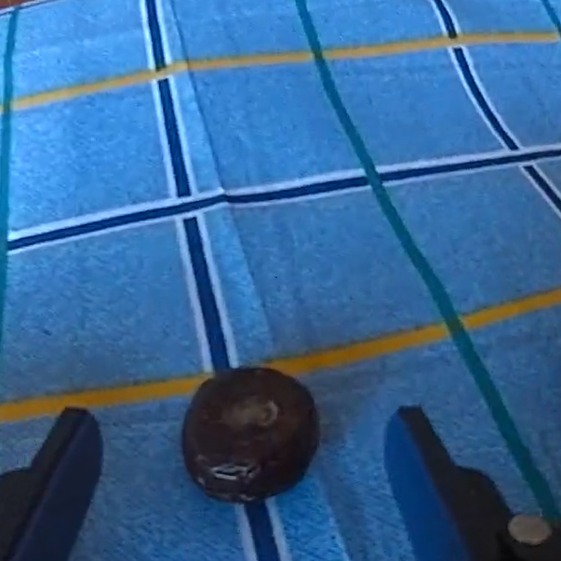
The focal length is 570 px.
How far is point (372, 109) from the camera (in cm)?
25.4
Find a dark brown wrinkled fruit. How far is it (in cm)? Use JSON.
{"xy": [250, 447], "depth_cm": 13.6}
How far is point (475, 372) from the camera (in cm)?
16.8
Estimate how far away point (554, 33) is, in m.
0.278
